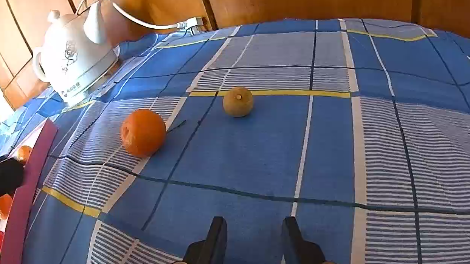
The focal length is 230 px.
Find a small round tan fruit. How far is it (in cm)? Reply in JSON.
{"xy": [238, 102], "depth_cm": 18.6}
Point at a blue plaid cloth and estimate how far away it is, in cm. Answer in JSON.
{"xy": [408, 145], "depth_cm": 14.4}
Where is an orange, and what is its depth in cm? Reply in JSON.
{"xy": [144, 128], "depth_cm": 17.0}
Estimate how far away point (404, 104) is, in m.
0.169
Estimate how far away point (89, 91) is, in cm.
33.9
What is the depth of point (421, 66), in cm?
19.7
